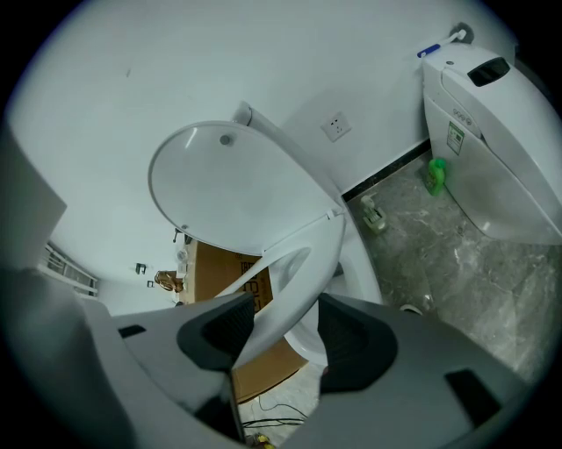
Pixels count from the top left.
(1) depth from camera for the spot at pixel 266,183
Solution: 240 millimeters.
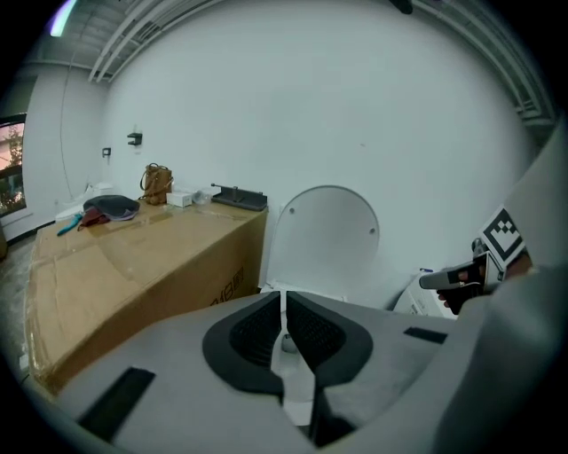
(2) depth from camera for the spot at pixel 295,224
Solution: 440 millimeters.
